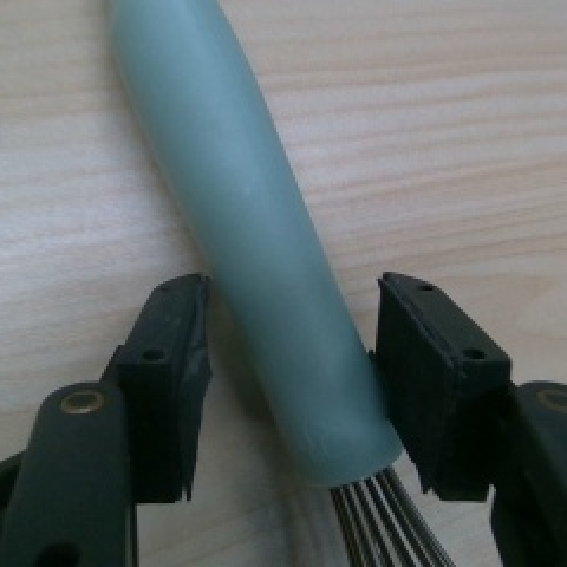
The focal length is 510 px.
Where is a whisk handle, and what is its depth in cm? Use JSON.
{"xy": [263, 249], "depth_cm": 8.5}
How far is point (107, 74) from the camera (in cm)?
11.3
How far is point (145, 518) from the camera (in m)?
0.109
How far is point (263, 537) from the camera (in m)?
0.115
